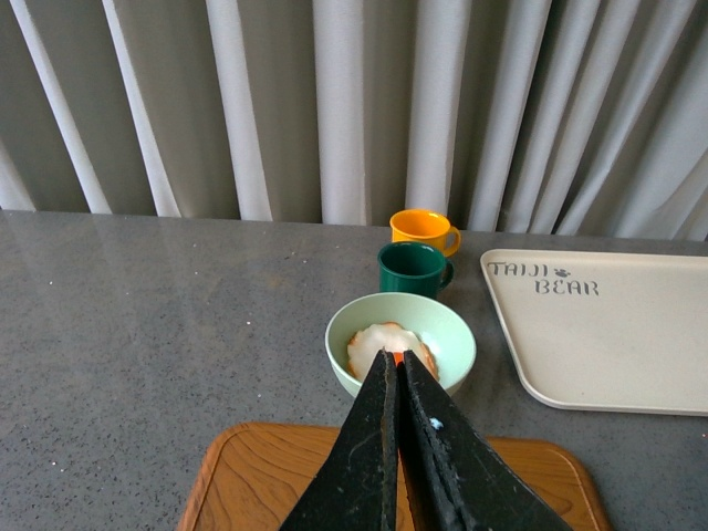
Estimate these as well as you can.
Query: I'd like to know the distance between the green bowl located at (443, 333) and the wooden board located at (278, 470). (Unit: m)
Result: 0.194
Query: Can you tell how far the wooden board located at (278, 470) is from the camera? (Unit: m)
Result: 0.323
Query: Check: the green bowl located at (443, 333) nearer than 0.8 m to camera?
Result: yep
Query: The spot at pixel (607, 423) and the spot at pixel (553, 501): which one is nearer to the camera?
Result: spot at pixel (553, 501)
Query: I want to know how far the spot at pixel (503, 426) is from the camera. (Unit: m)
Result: 0.375
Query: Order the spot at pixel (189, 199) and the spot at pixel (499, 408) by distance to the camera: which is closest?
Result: spot at pixel (499, 408)
